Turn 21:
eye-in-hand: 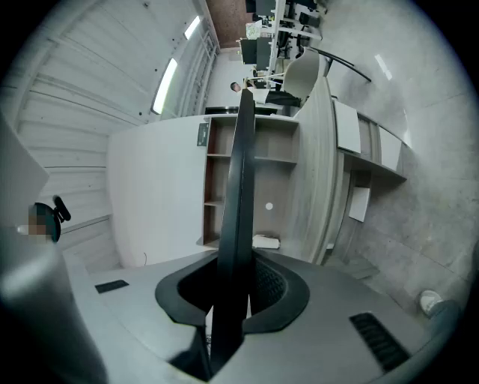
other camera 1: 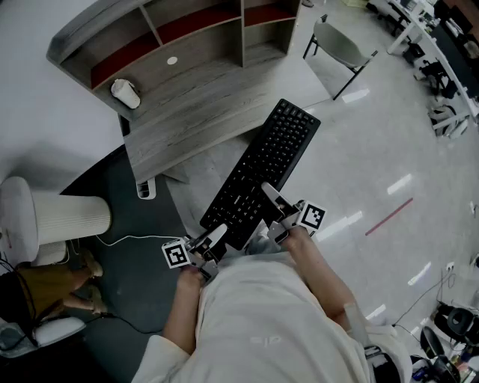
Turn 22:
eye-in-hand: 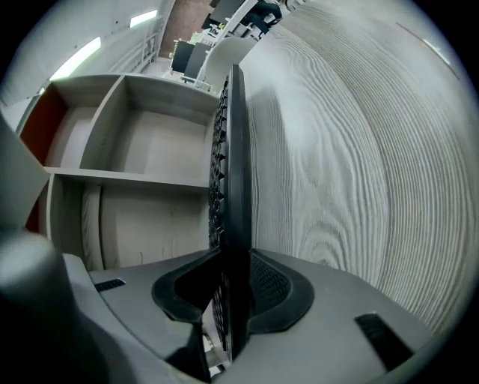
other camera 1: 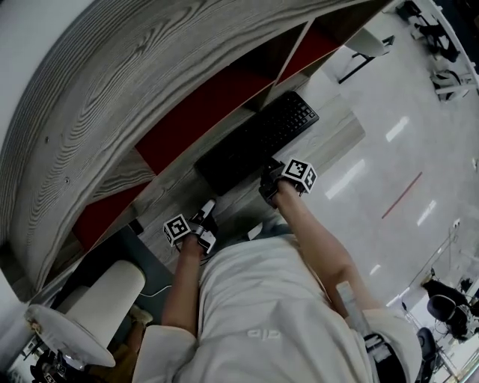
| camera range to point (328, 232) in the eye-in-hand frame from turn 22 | 64 millimetres |
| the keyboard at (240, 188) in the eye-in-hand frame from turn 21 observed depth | 104 millimetres |
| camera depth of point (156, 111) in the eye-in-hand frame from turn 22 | 273 millimetres |
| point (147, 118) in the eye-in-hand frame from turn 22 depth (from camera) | 261 millimetres |
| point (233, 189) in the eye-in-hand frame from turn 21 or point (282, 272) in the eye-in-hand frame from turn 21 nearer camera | point (282, 272) in the eye-in-hand frame from turn 21 |
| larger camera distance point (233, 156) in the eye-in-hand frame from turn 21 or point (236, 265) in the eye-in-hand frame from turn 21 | point (233, 156) in the eye-in-hand frame from turn 21 |
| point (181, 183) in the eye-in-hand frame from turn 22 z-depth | 203 millimetres |
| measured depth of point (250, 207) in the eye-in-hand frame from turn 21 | 102 millimetres |
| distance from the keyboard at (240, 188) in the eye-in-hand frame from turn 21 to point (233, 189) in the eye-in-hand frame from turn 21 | 7 millimetres |
